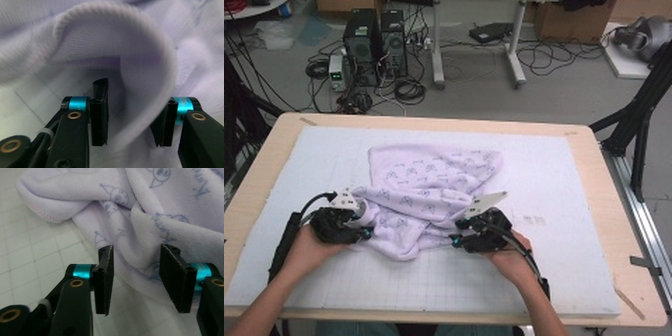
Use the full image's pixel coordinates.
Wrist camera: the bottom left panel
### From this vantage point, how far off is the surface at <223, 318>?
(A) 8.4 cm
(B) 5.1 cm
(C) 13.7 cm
B

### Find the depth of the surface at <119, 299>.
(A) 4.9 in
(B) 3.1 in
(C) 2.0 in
A

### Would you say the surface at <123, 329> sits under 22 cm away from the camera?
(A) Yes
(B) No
A

